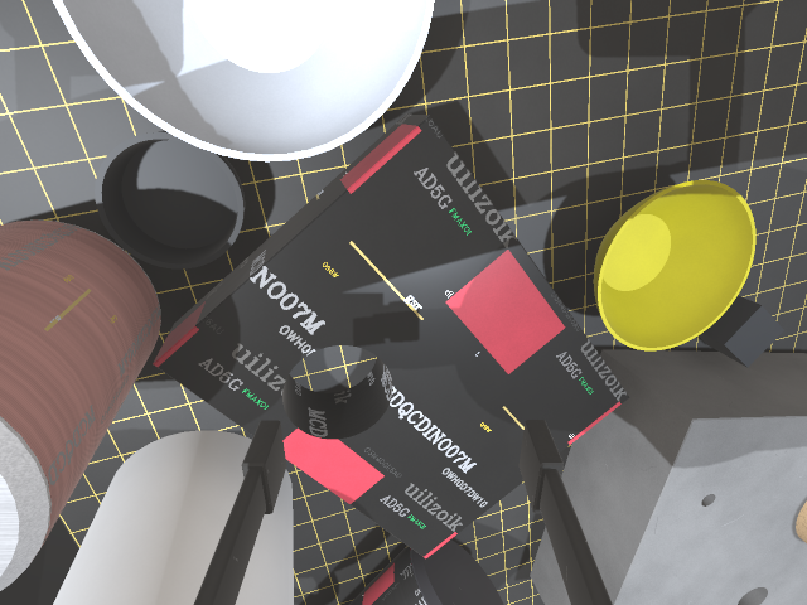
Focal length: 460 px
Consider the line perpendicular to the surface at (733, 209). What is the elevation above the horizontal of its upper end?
24 deg

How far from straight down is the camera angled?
26 deg

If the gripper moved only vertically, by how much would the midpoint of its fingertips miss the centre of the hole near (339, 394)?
2.7 cm

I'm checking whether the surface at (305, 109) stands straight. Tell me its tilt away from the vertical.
35 deg

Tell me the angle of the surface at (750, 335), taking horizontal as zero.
0 deg

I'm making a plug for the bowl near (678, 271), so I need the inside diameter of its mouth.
7.7 cm

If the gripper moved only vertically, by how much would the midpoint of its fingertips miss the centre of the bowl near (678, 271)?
14.2 cm

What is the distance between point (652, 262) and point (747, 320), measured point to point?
6.0 cm

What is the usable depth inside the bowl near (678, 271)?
2.8 cm

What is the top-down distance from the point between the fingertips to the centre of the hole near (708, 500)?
18.6 cm

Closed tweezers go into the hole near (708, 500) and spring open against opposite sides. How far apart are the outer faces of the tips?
0.8 cm

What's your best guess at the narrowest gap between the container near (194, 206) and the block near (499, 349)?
1.0 cm

